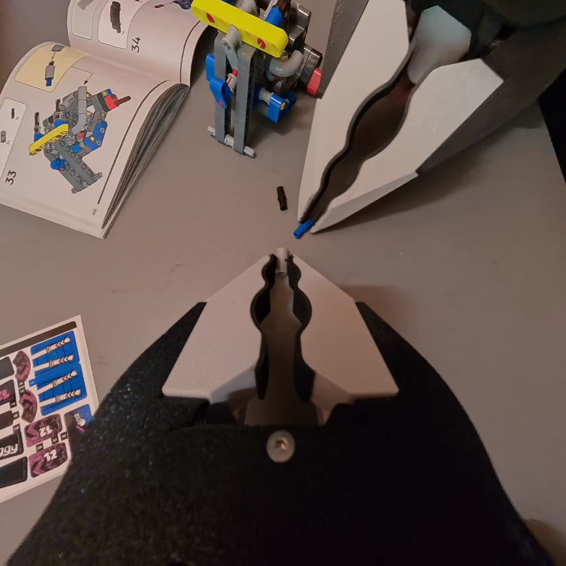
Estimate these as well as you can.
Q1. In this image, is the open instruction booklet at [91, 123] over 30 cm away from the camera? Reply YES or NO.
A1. NO

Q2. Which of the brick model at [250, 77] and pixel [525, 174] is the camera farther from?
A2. pixel [525, 174]

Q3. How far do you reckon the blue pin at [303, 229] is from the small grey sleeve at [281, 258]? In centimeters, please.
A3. 2.4 cm

